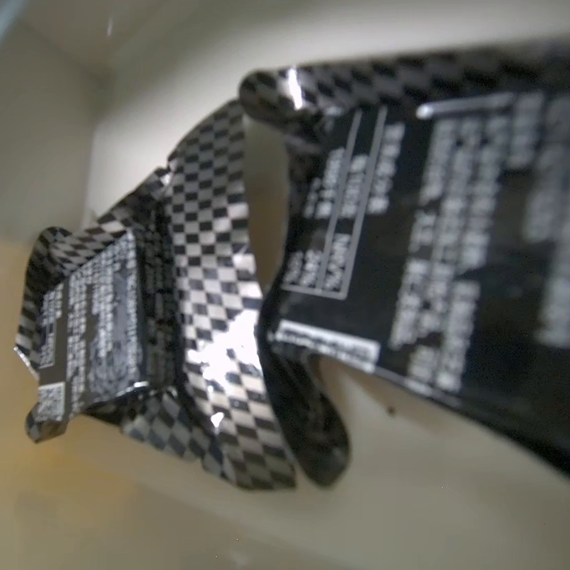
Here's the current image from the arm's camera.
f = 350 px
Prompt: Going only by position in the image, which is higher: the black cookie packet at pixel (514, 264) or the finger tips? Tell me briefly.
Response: In the image, the black cookie packet at pixel (514, 264) appears higher than the finger tips.

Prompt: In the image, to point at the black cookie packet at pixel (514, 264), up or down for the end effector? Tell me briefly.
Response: Up.

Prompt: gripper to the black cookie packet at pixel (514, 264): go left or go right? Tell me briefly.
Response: right

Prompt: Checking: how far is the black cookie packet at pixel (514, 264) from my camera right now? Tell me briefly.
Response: I'd estimate 0.044m.

